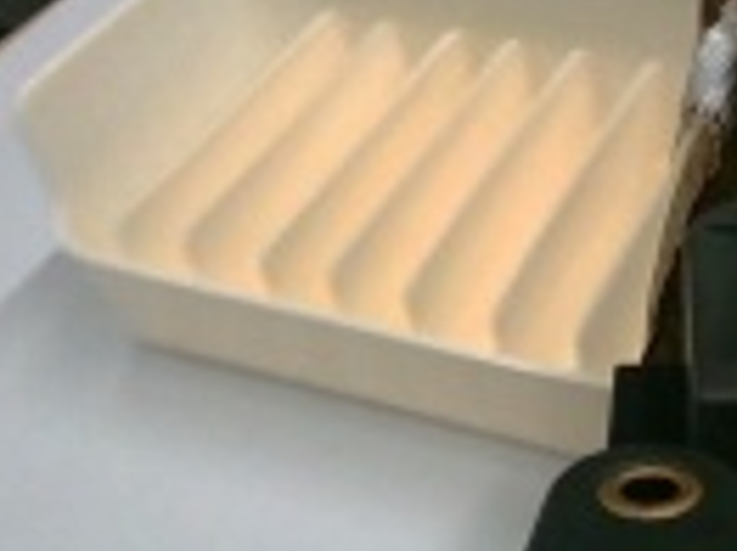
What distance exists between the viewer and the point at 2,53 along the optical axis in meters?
0.62

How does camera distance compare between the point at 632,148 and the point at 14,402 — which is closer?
the point at 632,148

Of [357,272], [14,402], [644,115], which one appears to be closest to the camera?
[357,272]

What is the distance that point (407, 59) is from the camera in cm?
46.2

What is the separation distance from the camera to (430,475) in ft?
1.25

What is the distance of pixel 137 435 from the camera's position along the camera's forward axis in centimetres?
42.2

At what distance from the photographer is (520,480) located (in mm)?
373

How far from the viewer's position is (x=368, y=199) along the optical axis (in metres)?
0.40

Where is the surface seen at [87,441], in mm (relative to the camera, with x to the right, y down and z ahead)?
(-86, 53, 426)

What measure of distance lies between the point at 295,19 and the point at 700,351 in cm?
41.1

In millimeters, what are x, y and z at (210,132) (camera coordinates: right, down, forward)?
(-49, -47, 426)

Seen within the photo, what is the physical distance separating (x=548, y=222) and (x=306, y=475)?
4.33 inches

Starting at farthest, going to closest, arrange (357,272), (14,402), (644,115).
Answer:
(14,402), (644,115), (357,272)

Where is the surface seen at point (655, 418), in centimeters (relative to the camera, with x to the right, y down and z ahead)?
(2.1, 1.1, 8.8)

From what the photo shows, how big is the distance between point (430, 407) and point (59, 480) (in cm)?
11.9

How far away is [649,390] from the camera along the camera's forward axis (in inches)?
3.57

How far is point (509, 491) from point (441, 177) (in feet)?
0.33

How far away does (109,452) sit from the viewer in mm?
420

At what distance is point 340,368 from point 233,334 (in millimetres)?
38

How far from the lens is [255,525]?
1.261 feet

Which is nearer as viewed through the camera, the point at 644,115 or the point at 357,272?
the point at 357,272

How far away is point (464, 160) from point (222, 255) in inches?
3.16
